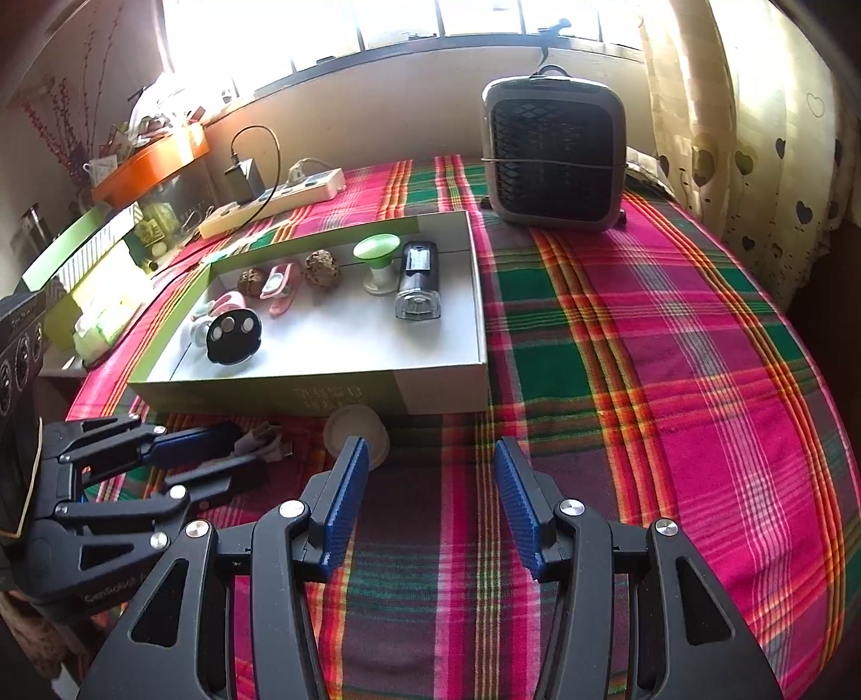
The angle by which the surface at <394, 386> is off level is 89°.
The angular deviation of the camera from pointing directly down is 43°.
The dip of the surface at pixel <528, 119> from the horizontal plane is 85°.
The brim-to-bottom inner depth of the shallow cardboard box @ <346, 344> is 3.5cm.
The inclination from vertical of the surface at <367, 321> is 89°.
